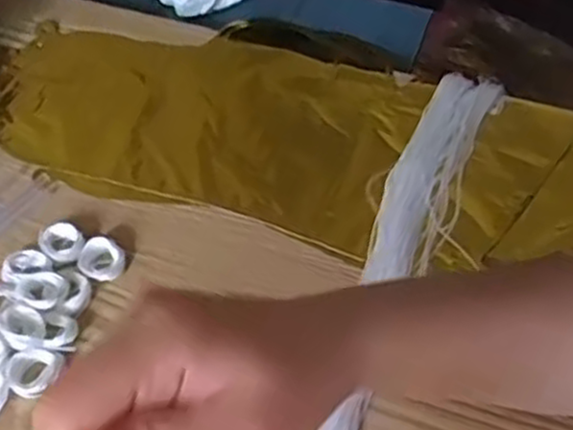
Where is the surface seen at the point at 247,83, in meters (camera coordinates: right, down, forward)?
(-0.027, -0.091, 0.529)

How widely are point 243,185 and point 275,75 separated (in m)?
0.096

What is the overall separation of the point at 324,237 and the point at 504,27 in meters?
0.549

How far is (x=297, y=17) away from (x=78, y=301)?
327mm

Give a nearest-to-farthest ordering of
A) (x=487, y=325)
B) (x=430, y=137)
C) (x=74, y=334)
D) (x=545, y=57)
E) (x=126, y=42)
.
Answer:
1. (x=487, y=325)
2. (x=74, y=334)
3. (x=430, y=137)
4. (x=126, y=42)
5. (x=545, y=57)

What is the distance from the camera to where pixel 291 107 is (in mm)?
523

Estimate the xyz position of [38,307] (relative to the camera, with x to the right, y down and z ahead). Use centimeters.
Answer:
(-14.1, 5.3, 43.4)

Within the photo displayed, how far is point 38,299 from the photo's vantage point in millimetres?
437

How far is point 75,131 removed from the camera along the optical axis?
52.0 cm

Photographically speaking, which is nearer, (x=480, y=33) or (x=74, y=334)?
(x=74, y=334)

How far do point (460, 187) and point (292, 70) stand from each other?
0.494 ft

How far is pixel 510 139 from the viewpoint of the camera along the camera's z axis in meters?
0.512

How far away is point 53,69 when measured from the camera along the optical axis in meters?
0.556

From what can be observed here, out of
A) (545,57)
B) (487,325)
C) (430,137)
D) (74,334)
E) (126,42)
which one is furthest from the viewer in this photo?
(545,57)

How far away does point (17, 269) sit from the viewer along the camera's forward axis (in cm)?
45.7

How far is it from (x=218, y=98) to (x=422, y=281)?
0.263 meters

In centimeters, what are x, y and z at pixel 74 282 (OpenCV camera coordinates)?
(-12.5, 4.0, 45.0)

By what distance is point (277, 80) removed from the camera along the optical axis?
1.758 ft

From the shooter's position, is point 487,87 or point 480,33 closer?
point 487,87

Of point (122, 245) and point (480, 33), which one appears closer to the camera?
point (122, 245)

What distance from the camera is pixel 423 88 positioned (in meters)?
0.544

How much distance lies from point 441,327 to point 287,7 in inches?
16.97

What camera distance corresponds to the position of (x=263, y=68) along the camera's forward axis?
540 mm
